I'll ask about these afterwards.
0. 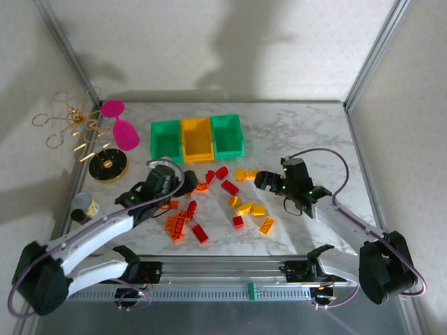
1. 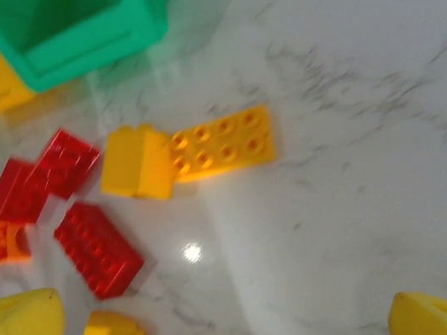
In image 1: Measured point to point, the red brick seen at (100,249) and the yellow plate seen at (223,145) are ten centimetres apart.
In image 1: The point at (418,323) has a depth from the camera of eight centimetres.
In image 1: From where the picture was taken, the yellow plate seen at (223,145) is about nineteen centimetres away.
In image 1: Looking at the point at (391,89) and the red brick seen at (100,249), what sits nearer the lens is the point at (391,89).
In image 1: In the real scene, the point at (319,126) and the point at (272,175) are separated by four centimetres, point to point.
